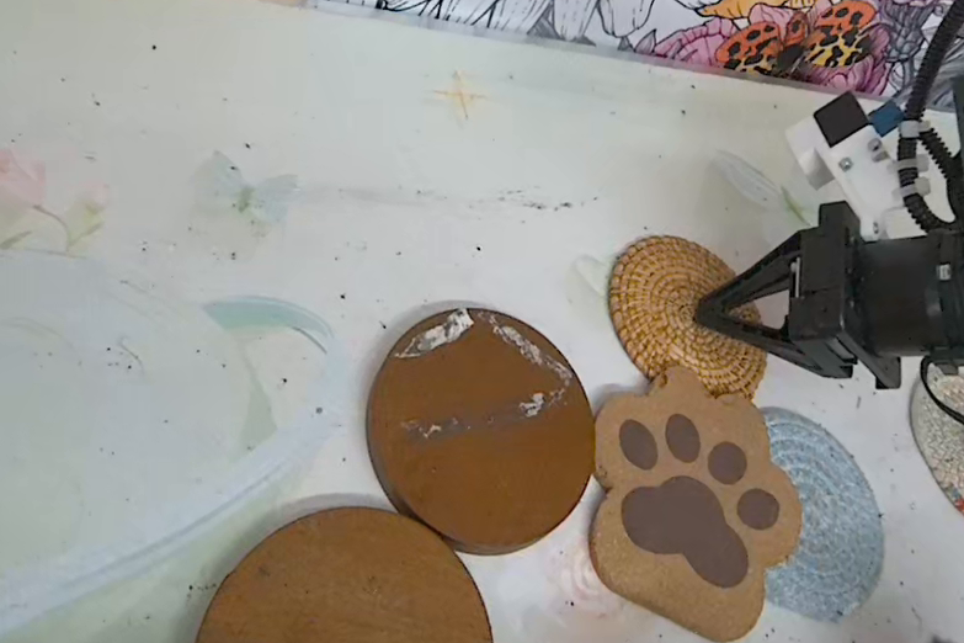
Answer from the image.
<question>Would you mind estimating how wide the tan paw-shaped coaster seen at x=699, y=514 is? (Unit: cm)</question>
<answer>around 11 cm</answer>
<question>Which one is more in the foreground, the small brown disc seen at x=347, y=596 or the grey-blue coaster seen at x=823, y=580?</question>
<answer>the small brown disc</answer>
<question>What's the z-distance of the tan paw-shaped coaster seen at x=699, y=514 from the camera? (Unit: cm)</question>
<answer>around 42 cm</answer>
